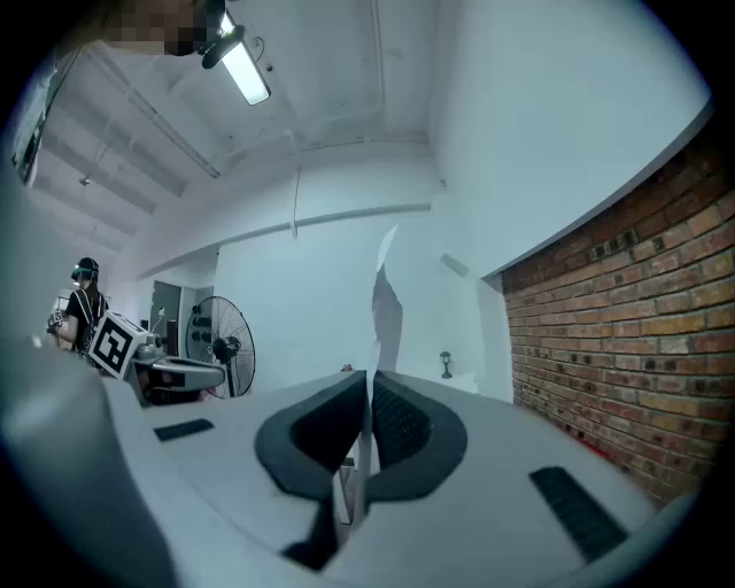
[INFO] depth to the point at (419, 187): 143.3 cm.
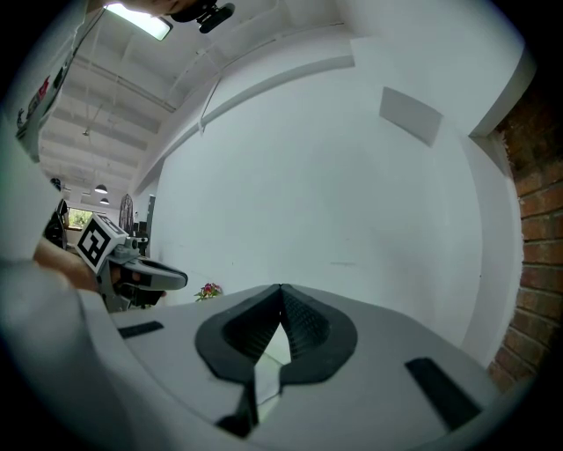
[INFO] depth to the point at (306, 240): 46.6 cm.
